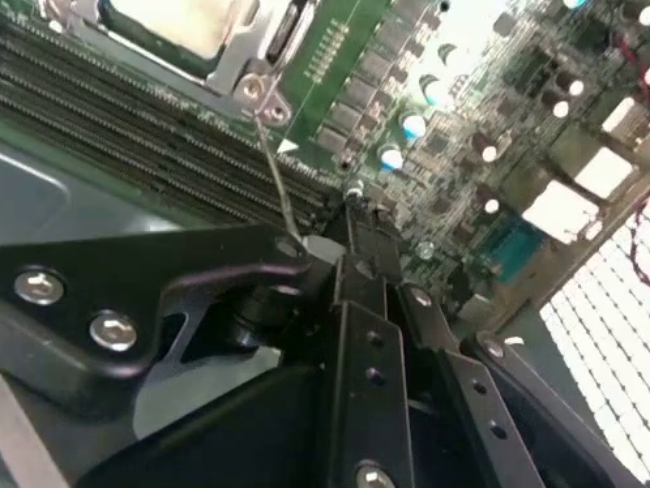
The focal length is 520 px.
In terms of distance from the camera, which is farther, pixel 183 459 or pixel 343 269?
pixel 343 269

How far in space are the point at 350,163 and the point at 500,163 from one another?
0.192 feet

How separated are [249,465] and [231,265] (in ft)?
0.133

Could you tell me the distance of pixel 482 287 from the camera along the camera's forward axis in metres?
0.214

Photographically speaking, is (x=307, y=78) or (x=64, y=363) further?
(x=307, y=78)

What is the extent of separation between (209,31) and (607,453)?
0.163 meters

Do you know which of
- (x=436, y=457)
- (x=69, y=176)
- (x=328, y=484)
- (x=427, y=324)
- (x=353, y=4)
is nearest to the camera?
(x=328, y=484)

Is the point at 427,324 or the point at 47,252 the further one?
the point at 427,324

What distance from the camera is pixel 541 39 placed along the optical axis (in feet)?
0.590

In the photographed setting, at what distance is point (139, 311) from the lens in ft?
0.244

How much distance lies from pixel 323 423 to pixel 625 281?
0.434ft

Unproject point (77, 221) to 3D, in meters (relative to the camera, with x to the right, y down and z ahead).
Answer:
(-0.095, -0.009, 0.199)

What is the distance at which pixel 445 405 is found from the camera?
88 millimetres

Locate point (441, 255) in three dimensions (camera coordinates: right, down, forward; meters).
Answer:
(0.050, 0.005, 0.224)

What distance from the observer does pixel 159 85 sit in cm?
18.9

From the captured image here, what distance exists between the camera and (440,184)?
0.208m

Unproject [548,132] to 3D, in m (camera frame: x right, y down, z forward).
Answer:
(0.084, -0.042, 0.195)

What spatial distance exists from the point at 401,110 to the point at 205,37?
0.073 m

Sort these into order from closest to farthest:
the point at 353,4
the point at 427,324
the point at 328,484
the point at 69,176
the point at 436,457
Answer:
the point at 328,484 → the point at 436,457 → the point at 427,324 → the point at 353,4 → the point at 69,176

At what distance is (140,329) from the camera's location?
0.071 m

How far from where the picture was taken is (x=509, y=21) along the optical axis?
0.177 m

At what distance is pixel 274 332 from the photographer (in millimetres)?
111
